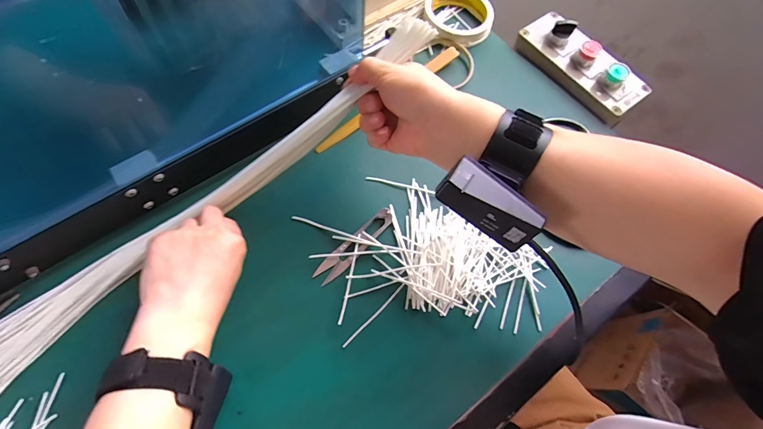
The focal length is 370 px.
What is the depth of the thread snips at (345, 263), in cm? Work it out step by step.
Edges: (314, 278), (388, 207)
Real size ≈ 10.5 cm
Size in the image = √((388 − 314)² + (278 − 207)²) = 103 px
Depth = focal length × real size / size in the image = 370 × 10.5 / 103 = 37.7 cm
